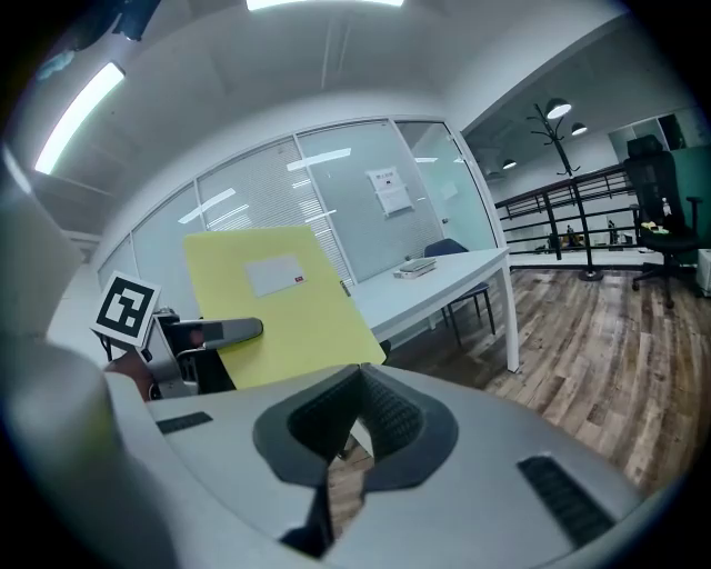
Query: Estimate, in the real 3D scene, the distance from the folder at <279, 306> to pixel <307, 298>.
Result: They're about 5.2 centimetres apart.
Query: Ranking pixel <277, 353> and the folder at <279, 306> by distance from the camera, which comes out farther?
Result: The folder at <279, 306> is more distant.
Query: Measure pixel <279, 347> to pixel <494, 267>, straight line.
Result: Looks like 83.8 centimetres.
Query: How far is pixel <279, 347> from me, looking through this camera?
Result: It's roughly 21.5 centimetres from the lens.
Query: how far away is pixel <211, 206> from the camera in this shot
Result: Approximately 119.8 centimetres.
